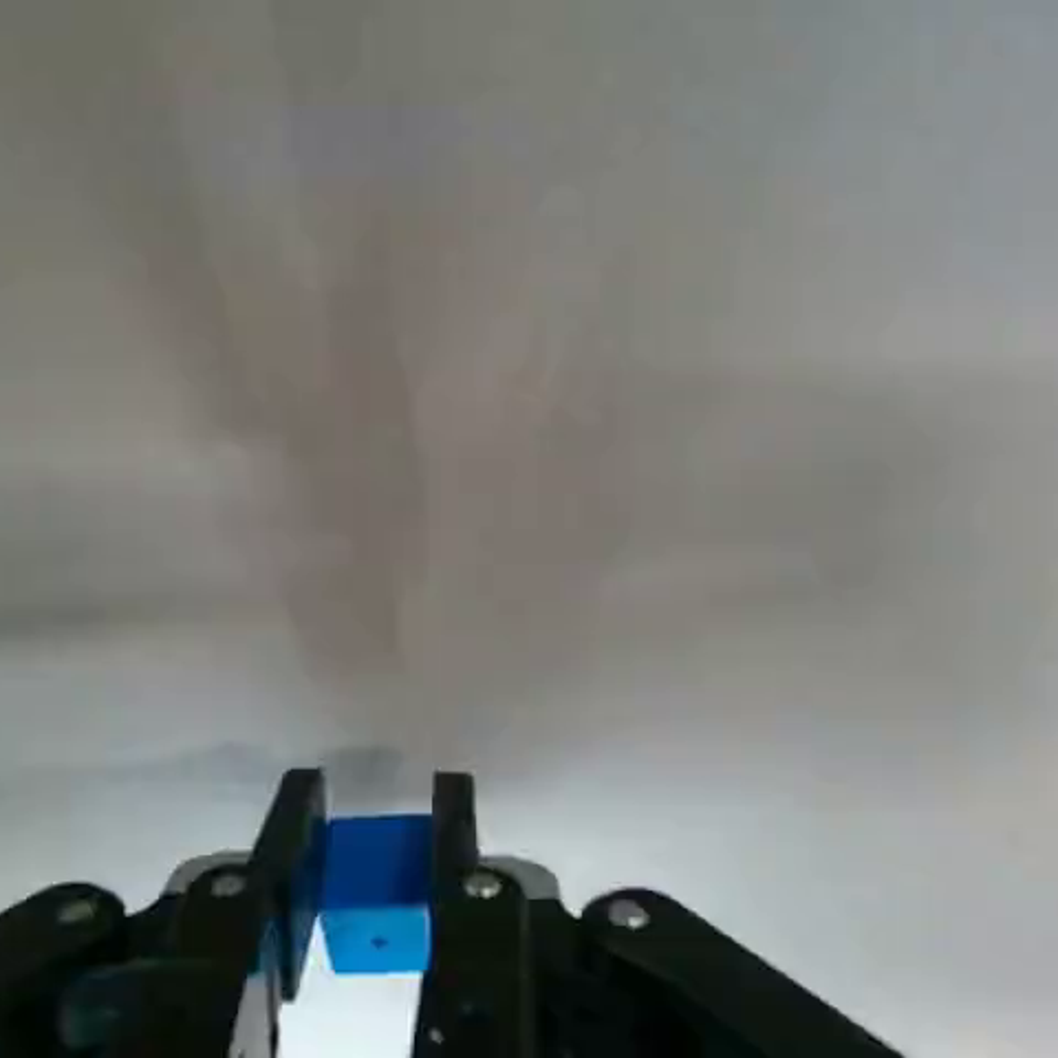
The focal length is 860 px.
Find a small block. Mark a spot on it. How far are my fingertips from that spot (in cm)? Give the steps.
Where the fingertips would meet: at (381, 818), depth ≈ 15.6 cm
Small block: at (375, 884), depth ≈ 14.2 cm
Forward = object depth - fingertip depth = 14.2 - 15.6 = -1.4 cm
Right of the fingertips ≈ 0.0 cm
Down from the fingertips ≈ 0.6 cm
Distance = √(forward² + right² + down²) = √((-1.4)² + 0.0² + 0.6²) = 1.5 cm
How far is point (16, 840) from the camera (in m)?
0.187
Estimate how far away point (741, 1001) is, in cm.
8.6
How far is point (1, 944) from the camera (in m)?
0.097
